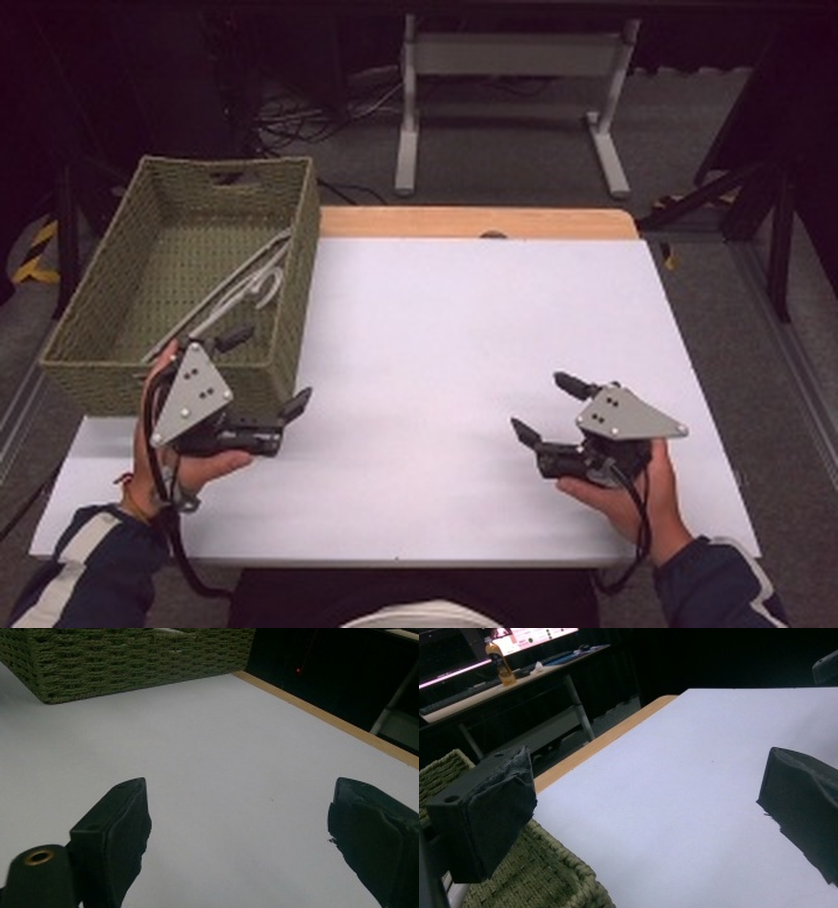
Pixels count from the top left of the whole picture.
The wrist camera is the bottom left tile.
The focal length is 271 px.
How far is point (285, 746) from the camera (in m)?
0.339
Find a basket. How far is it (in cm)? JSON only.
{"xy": [114, 653], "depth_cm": 33.0}
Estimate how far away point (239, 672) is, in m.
0.520
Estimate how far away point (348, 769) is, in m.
0.329
